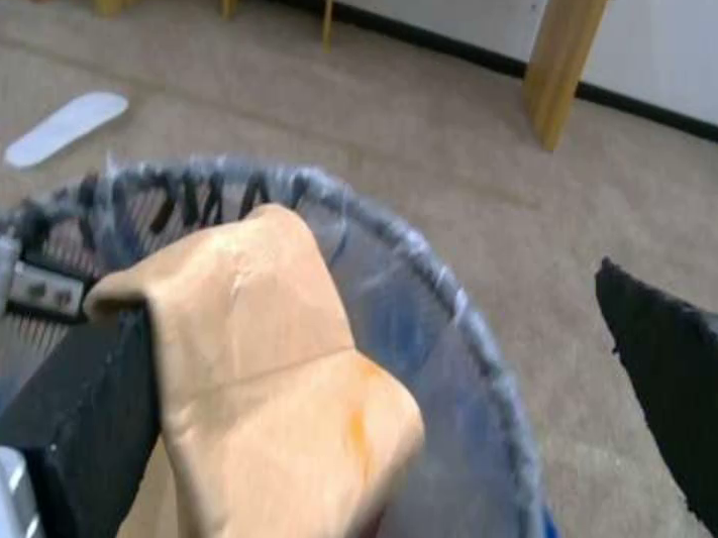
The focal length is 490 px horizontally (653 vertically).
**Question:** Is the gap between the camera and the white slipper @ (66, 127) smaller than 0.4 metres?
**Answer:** No.

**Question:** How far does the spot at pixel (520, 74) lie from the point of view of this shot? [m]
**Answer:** 1.82 metres.

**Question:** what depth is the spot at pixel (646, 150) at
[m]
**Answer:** 1.63 metres.

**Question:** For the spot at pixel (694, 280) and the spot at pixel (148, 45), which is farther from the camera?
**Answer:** The spot at pixel (148, 45).

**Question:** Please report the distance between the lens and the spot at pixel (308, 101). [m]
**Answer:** 1.34 metres.

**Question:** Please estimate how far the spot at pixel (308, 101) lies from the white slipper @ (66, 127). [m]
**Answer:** 0.58 metres.

